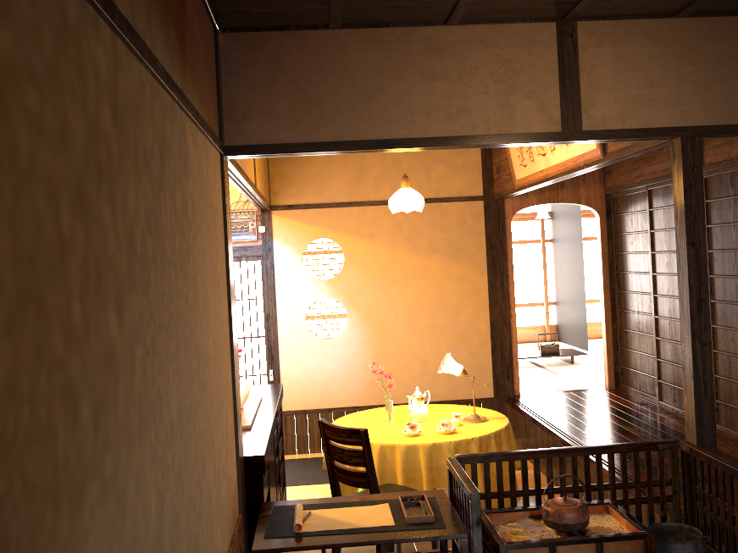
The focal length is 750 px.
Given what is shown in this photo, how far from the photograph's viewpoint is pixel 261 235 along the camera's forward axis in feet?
24.4

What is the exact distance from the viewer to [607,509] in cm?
346

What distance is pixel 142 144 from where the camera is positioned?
187 cm

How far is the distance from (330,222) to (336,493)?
3.46 metres

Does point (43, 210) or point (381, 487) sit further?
point (381, 487)

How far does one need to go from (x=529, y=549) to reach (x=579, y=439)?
2893 millimetres

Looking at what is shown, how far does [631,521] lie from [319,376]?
4590 millimetres

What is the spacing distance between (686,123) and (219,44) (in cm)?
233

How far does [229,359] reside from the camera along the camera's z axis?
136 inches

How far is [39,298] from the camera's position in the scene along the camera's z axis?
43.9 inches

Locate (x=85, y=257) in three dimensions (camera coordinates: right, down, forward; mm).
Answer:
(-511, -34, 1348)

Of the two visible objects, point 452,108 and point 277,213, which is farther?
point 277,213

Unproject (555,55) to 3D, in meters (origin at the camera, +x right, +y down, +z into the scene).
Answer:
(0.92, -1.09, 3.69)

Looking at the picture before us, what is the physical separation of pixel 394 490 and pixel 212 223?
231 centimetres

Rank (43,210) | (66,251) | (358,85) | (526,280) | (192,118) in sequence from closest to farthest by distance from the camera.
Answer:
1. (43,210)
2. (66,251)
3. (192,118)
4. (358,85)
5. (526,280)

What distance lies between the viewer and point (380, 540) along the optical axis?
120 inches

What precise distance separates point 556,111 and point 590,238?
28.6 ft

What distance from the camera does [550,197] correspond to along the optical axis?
7.67 m

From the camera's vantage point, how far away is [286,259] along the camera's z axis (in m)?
7.48

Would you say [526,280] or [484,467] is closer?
[484,467]

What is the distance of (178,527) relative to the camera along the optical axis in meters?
2.08

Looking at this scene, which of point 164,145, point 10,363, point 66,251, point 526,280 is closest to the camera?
point 10,363

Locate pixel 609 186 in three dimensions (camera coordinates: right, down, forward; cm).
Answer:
(243, -91, 759)
